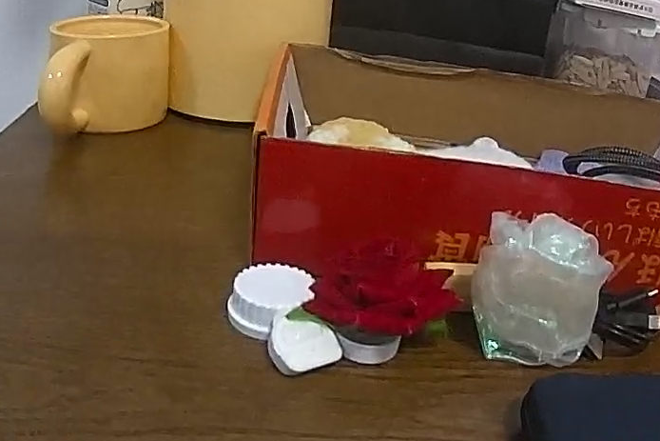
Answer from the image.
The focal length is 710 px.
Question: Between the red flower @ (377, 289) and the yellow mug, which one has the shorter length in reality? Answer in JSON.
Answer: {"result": "red flower"}

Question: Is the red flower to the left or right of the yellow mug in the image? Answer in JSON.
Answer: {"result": "right"}

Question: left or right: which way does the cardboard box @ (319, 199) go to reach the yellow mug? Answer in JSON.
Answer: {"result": "left"}

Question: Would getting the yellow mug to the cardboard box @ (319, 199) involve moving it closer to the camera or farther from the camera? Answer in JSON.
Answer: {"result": "closer"}

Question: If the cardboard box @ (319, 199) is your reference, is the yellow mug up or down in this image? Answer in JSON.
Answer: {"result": "up"}

